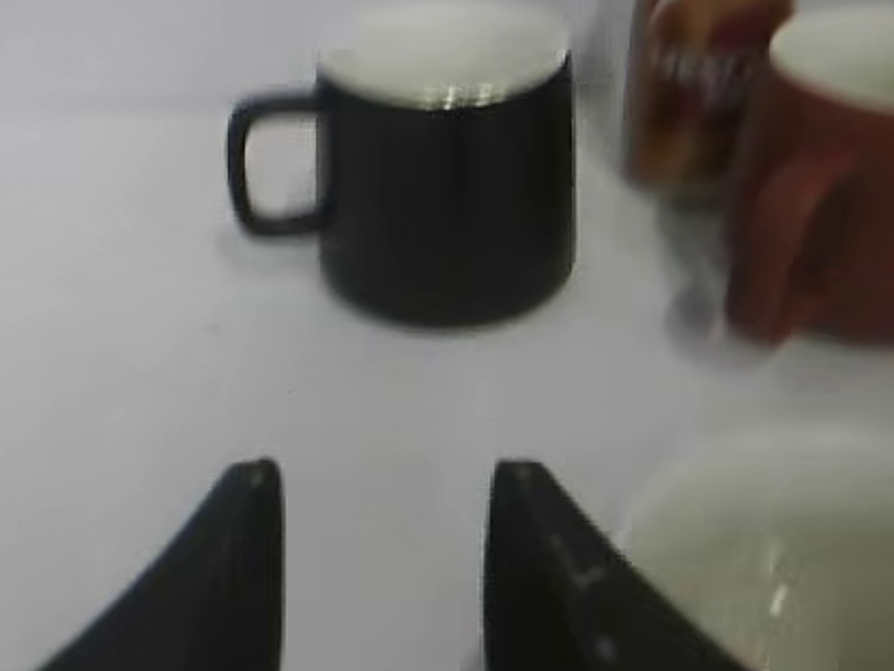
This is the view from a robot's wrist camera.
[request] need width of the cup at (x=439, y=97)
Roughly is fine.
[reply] around 0.11 m
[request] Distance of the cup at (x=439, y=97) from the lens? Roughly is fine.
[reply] around 0.30 m
